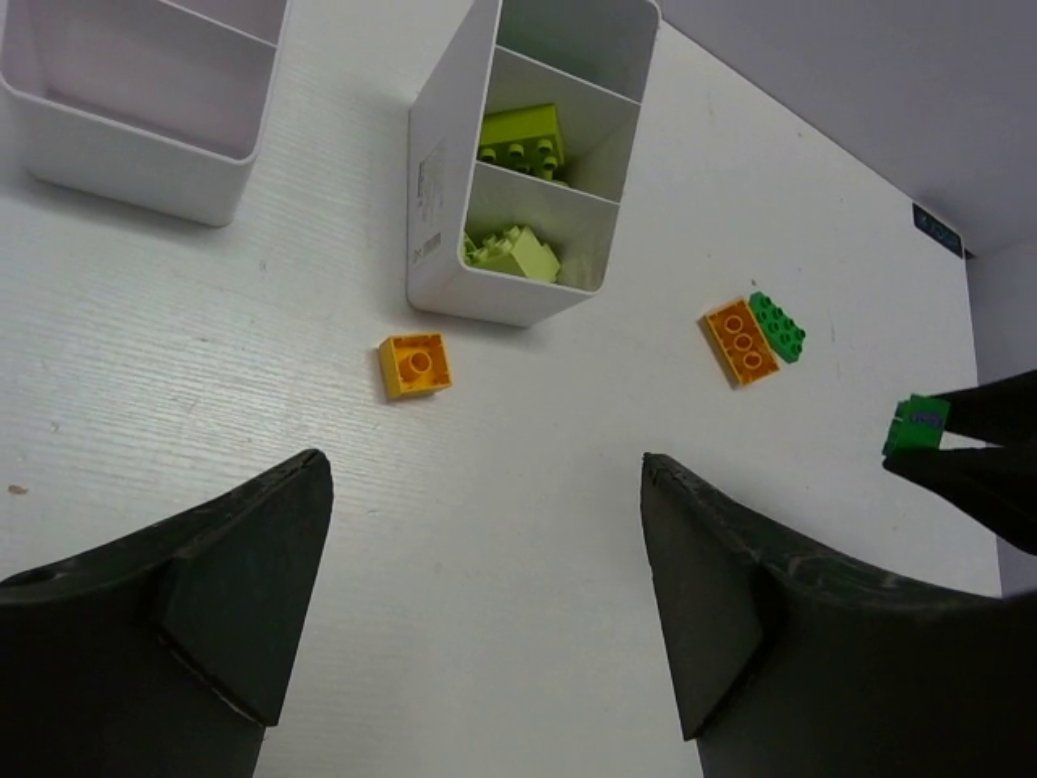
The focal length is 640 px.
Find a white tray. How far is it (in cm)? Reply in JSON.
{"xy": [138, 96], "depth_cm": 30.6}
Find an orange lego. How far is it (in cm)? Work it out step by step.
Location: (736, 331)
Endpoints: (724, 306), (759, 377)
Apparent size = √((759 − 724)² + (377 − 306)²) = 79 px
Physical size ≈ 6.3 cm
Depth = focal length × physical size ÷ apparent size = 640 × 6.3 ÷ 79 = 51.0 cm
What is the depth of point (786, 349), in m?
0.545
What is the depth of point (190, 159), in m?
0.273
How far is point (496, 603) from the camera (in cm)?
37.0
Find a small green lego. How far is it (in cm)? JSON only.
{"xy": [783, 333], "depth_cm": 54.4}
